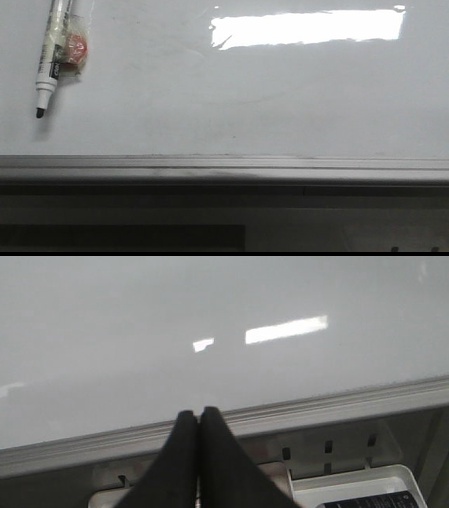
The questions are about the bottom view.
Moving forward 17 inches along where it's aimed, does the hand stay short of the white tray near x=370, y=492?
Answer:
No
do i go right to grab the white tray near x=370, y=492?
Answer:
Yes
